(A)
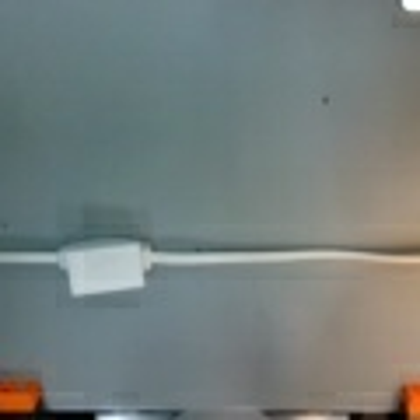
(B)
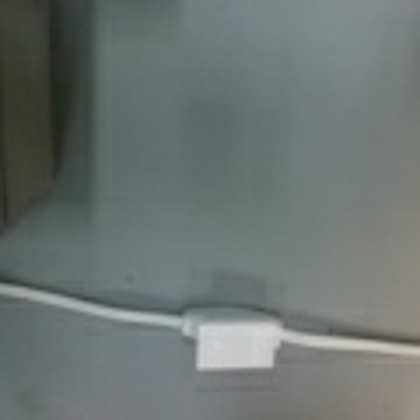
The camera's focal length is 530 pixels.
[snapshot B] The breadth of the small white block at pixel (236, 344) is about 3.3 centimetres.
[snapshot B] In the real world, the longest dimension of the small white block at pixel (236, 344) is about 4.9 centimetres.
